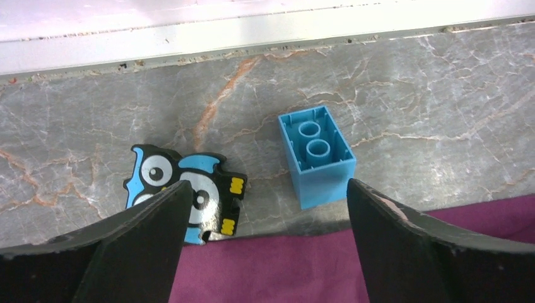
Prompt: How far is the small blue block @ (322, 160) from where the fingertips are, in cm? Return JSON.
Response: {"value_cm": 3.2}

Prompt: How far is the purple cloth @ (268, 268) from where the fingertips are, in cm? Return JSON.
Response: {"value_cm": 6.3}

